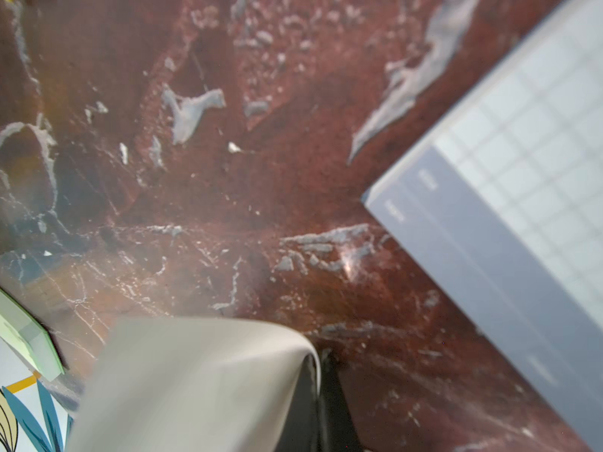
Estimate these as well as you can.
Tell me the distance between the camera and the spot at pixel column 38, row 123. Roughly is fine.
=> Measured from the camera, the spot at pixel column 38, row 123 is 12cm away.
Report the point-to-point distance between the spot at pixel column 77, row 274 and the spot at pixel column 330, row 340. Roughly is fine.
=> As the crow flies, the spot at pixel column 77, row 274 to the spot at pixel column 330, row 340 is 18cm.
How far from the camera would you say the spot at pixel column 201, row 178 is? Roughly is fine.
=> Measured from the camera, the spot at pixel column 201, row 178 is 9cm away.
The spot at pixel column 77, row 274 vs the spot at pixel column 330, row 340, which is nearer the lens?
=> In the depth comparison of the spot at pixel column 77, row 274 and the spot at pixel column 330, row 340, the closer one is the spot at pixel column 330, row 340.
What's the distance to the spot at pixel column 370, row 405 from the camera position? Roughly is fine.
=> The camera sees the spot at pixel column 370, row 405 at a depth of 10cm.
Distance of the spot at pixel column 427, row 373 relative to the spot at pixel column 38, row 123? Roughly is fine.
=> The spot at pixel column 38, row 123 and the spot at pixel column 427, row 373 sit about 18cm from each other.
Range to the spot at pixel column 427, row 373? Roughly is fine.
=> The distance between the lens and the spot at pixel column 427, row 373 is 8cm.
